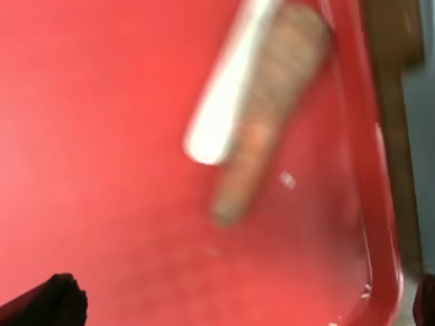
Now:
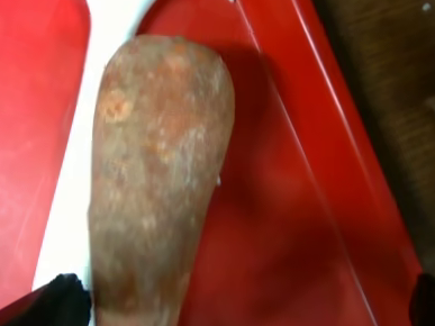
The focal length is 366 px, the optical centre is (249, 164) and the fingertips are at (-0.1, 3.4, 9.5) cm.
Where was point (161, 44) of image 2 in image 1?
[310, 12]
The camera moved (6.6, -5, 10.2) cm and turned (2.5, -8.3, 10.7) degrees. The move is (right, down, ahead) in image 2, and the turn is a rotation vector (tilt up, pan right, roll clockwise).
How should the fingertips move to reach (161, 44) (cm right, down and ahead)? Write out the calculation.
Same point in image 1: (310, 12)
Lens distortion: small
With the camera's turn undone = (310, 12) rotated by (-2.5, 8.3, -10.7) degrees = (336, 13)
Disparity in x = 336 − 161 = 175 px
Pixels from centre = 336 − 249 = 87 px
Depth = (focal length × move right − pixels from centre × move ahead) ÷ disparity = (366 × 6.6 − 87 × 10.2) ÷ 175 = (2415.6 − 887.4) ÷ 175 = 1528.2 ÷ 175 = 8.7 cm
Right of the camera = (x − centre x) × depth ÷ focal length = (161 − 249) × 8.7 ÷ 366 = -2.1 cm
Down from the camera = (y − centre y) × depth ÷ focal length = (44 − 164) × 8.7 ÷ 366 = -2.9 cm
Offset = (right, down, depth) − fingertips = (-2.1, -2.9, 8.7) − (-0.1, 3.4, 9.5) = (-2.0, -6.3, -0.8) cm
Between the fingers? no
